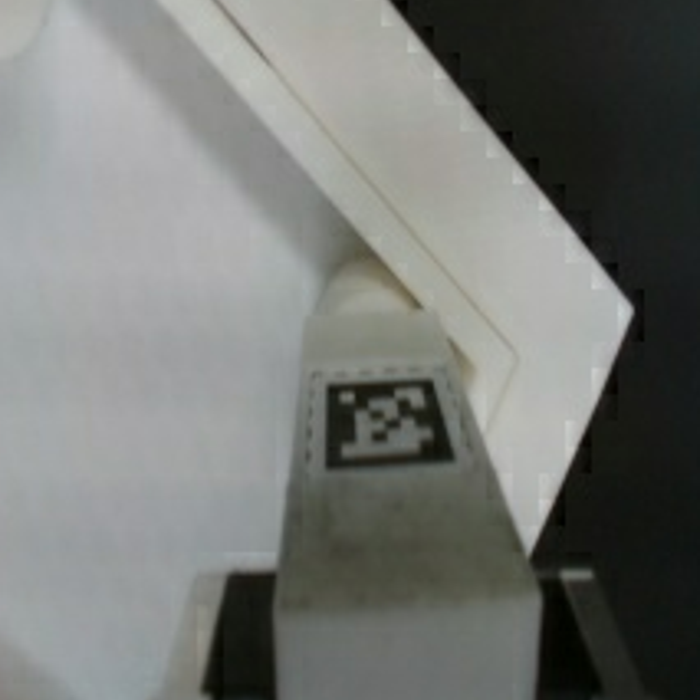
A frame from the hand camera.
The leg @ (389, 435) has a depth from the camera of 0.080 metres.
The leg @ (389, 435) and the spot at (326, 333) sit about 0.029 metres from each other.
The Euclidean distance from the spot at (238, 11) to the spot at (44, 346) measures 0.083 metres.
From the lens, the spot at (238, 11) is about 0.112 metres away.
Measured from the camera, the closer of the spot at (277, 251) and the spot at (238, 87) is the spot at (238, 87).
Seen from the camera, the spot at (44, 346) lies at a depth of 0.149 metres.
